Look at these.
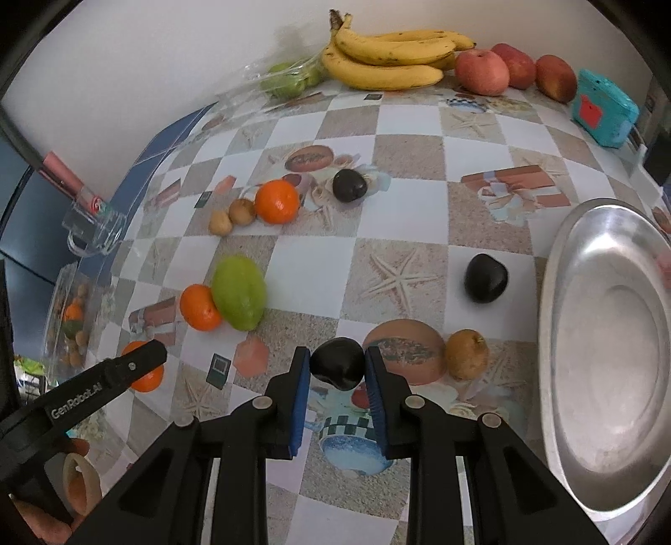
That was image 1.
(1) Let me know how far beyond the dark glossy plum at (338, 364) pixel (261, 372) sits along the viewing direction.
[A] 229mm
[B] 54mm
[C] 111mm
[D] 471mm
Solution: B
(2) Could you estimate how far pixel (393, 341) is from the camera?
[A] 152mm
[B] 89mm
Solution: A
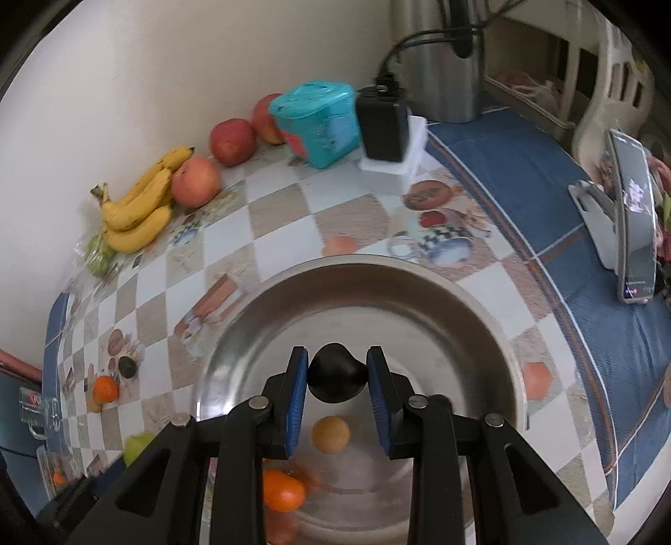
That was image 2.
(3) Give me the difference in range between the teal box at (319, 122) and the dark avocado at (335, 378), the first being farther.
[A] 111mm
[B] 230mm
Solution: A
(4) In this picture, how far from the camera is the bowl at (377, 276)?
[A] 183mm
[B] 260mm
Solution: A
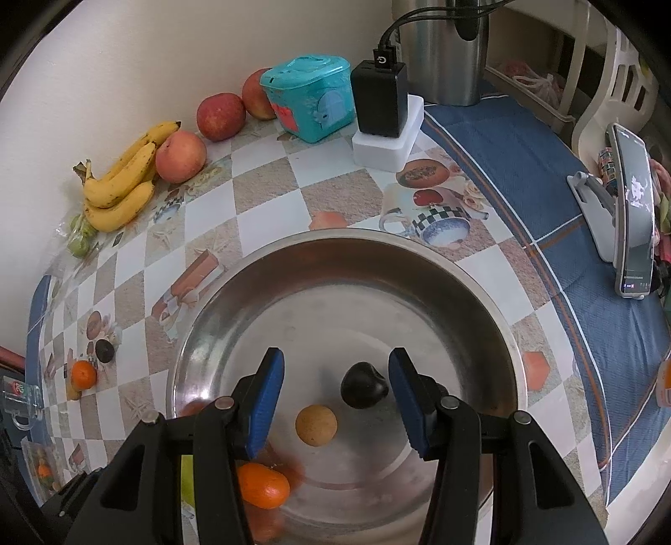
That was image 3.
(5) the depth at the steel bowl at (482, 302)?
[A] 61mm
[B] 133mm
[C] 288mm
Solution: B
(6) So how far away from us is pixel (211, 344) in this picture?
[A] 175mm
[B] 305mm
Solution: A
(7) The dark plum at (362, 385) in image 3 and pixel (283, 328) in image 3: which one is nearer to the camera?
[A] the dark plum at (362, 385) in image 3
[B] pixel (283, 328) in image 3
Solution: A
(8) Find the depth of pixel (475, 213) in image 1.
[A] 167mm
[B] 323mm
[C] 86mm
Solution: A
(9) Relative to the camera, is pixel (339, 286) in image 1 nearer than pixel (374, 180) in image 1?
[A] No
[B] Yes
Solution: B
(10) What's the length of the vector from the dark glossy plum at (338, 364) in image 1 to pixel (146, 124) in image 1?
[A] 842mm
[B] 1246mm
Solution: A
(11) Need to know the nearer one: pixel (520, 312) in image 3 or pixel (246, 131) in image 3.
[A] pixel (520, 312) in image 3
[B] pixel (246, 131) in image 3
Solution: A
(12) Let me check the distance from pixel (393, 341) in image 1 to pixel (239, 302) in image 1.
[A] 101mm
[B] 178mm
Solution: A
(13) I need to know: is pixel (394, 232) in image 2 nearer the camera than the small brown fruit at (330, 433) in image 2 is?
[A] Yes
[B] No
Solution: B
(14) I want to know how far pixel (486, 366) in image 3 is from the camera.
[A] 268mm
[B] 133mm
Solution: B
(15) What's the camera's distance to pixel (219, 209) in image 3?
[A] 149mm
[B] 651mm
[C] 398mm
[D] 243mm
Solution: D
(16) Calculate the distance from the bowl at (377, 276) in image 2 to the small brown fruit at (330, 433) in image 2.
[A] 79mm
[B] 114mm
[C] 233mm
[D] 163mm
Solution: B
